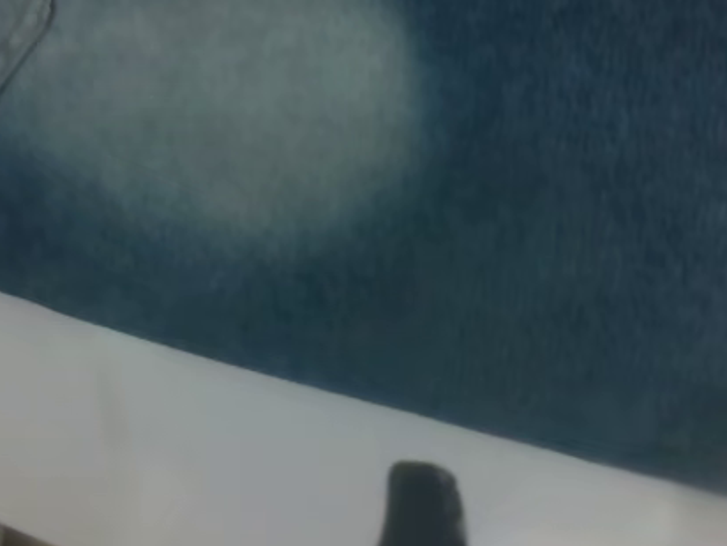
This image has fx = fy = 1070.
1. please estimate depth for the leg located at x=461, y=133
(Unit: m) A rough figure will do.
0.29 m
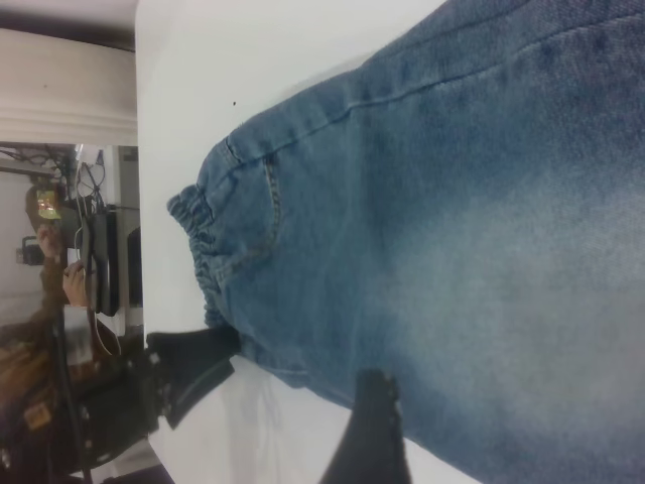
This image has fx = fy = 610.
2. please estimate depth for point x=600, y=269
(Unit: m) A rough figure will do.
0.22 m
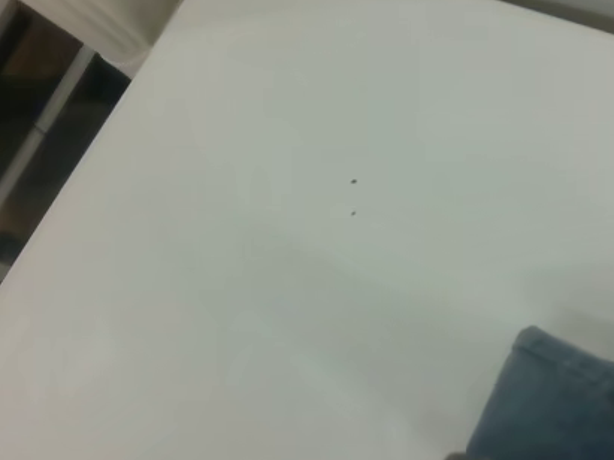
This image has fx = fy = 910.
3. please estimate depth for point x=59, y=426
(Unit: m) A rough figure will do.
0.76 m
